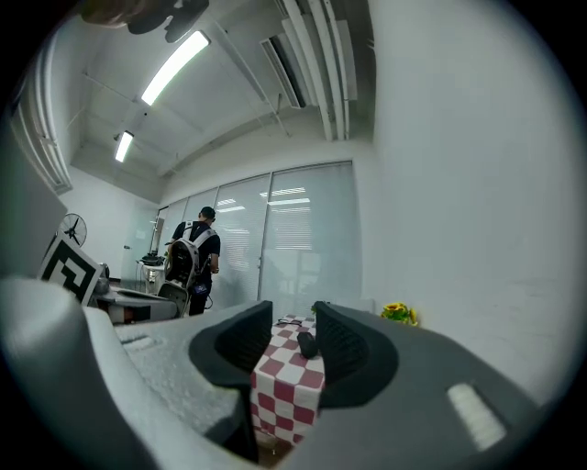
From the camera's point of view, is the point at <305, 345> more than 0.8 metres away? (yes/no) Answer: no
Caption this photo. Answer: A gripper's wide-angle view of a checkered cloth, with a person standing by glass panels in the background.
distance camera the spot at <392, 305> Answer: 0.61 metres
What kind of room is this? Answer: A white room with glass panels
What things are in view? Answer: A checkered cloth with a dark object and glasses on it, yellow flowers, a person wearing a backpack-like rig, a fan, a black-and-white marker, ceiling lights and gripper jaws.
